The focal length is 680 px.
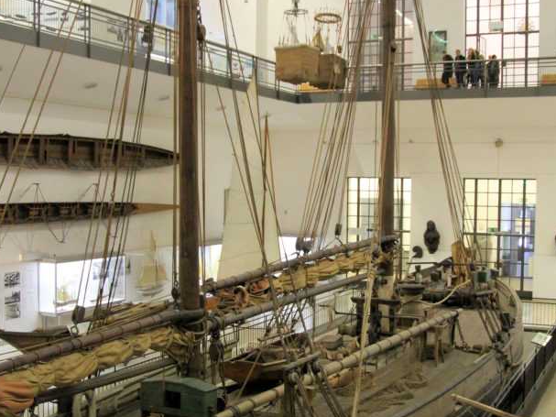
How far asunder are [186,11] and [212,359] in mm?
3258

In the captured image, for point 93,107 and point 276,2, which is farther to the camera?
point 276,2

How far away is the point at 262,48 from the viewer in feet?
64.4

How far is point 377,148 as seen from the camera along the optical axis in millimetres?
18885

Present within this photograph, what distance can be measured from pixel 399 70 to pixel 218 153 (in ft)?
16.8

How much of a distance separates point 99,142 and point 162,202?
2856 mm

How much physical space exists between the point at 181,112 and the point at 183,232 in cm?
104

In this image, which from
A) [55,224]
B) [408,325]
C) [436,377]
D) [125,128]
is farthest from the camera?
[125,128]

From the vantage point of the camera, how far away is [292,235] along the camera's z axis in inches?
719

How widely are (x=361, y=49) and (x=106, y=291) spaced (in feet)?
19.1

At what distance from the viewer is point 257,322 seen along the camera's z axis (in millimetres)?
11013

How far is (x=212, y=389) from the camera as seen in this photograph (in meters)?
5.27

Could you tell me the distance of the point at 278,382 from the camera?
7.09m

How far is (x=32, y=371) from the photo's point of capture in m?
5.10

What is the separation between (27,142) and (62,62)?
1.37 m

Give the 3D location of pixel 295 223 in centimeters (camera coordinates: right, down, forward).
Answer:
(52, 44, 1995)

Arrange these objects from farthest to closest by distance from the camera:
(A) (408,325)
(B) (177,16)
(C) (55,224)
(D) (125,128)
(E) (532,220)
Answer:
(E) (532,220) → (D) (125,128) → (C) (55,224) → (A) (408,325) → (B) (177,16)

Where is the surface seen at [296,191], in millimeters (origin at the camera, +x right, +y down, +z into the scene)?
(549, -507, 19940)

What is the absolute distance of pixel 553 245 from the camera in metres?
17.2

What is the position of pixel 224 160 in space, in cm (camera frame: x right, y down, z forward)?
(-133, -120, 1721)

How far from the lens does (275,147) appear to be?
2042 centimetres

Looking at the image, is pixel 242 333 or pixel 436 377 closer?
pixel 436 377

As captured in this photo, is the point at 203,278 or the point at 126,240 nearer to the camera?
the point at 203,278
